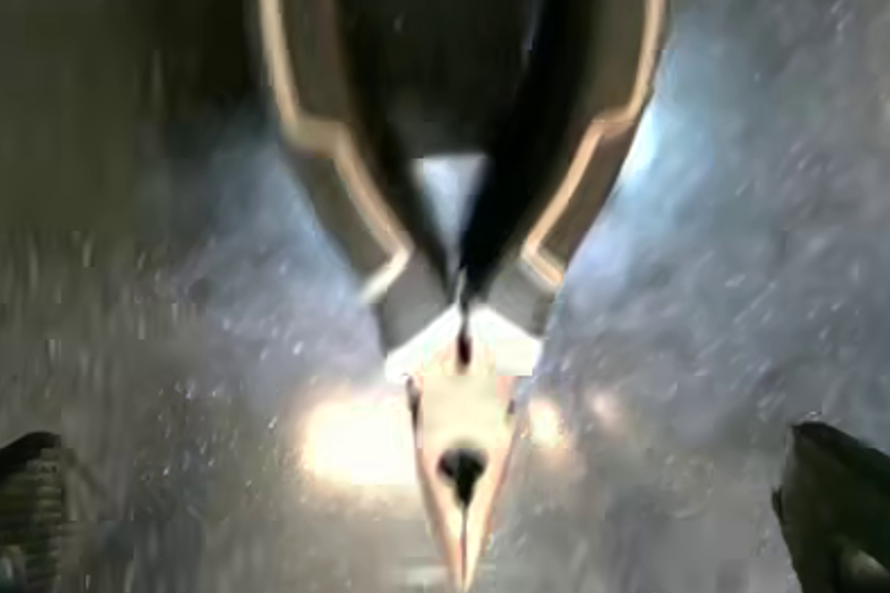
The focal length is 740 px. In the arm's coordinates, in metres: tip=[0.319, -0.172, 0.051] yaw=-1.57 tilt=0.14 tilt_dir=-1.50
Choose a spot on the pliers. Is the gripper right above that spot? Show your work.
Pliers: at (458, 408)
Where the gripper would land: (397, 354)
Gap right in the image: about 0.011 m
Gap up in the image: about -0.016 m
Image right, in the arm's axes = (cos(yaw), sin(yaw)) = (cos(-1.57), sin(-1.57)) = (0.001, -1.000)
Image up, in the arm's axes = (-sin(yaw), cos(yaw)) = (1.000, 0.001)
Move = gap right * image right + gap up * image up = 0.011 * (0.001, -1.000) + (-0.016) * (1.000, 0.001) = (-0.016, -0.011) m
New position = tip + move = (0.319, -0.172) + (-0.016, -0.011) = (0.303, -0.183) m
Length of the move = sqrt((-0.016)^2 + (-0.011)^2) = 0.019 m
Lined up (within 0.02 m)? 0.019 < 0.02, so yes
